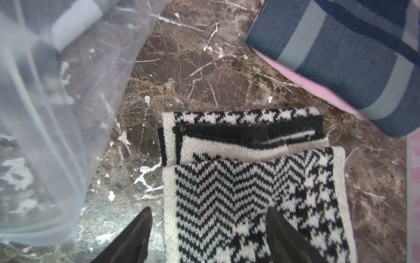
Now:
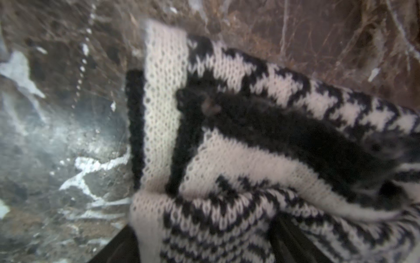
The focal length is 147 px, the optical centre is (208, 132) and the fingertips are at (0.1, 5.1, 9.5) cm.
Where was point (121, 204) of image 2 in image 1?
[159, 189]
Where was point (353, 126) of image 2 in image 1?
[255, 123]
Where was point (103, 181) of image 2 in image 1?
[151, 177]
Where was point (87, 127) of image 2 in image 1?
[144, 153]
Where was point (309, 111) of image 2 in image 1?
[228, 122]
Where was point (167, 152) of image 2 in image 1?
[173, 151]
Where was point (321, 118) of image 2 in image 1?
[236, 124]
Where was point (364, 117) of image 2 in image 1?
[259, 118]
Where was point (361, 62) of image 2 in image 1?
[259, 96]
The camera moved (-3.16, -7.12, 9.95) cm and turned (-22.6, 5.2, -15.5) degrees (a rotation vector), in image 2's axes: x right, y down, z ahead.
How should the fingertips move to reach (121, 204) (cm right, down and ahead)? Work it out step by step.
Same point in image 1: (159, 189)
Lens distortion: small
Without the rotation = (159, 189) rotated by (22.6, -5.2, 15.5) degrees = (141, 114)
Parallax in y = 114 − 204 = -90 px
Pixels from centre = 114 − 132 = -18 px
Depth = (focal length × move down − pixels from centre × move ahead) / parallax = (147 × (-7.12) − (-18) × 9.95) / (-90) = (-1046.64 − (-179.1)) / (-90) = -867.54 / (-90) = 9.6 cm
Right of the camera ≈ -5.7 cm
Down from the camera ≈ 4.4 cm
Offset = (right, down, depth) − fingertips = (-5.7, 4.4, 9.6) − (0.1, 5.1, 9.5) = (-5.8, -0.7, 0.1) cm
Is that point where the fingertips would close? no
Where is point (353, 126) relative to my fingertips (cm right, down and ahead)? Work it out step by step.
Same point in image 1: (255, 123)
Lens distortion: small
Without the rotation = (255, 123) rotated by (22.6, -5.2, 15.5) degrees = (253, 75)
Parallax in x = 253 − 353 = -100 px
Pixels from centre = 253 − 208 = 45 px
Depth = (focal length × move right − pixels from centre × move ahead) / parallax = (147 × (-3.16) − 45 × 9.95) / (-100) = (-464.52 − 447.75) / (-100) = -912.27 / (-100) = 9.1 cm
Right of the camera = (x − centre x) × depth / focal length = (353 − 208) × 9.1 / 147 = 9.0 cm
Down from the camera = (y − centre y) × depth / focal length = (126 − 132) × 9.1 / 147 = -0.4 cm
Offset = (right, down, depth) − fingertips = (9.0, -0.4, 9.1) − (0.1, 5.1, 9.5) = (8.9, -5.5, -0.4) cm
Is that point where the fingertips would close? no
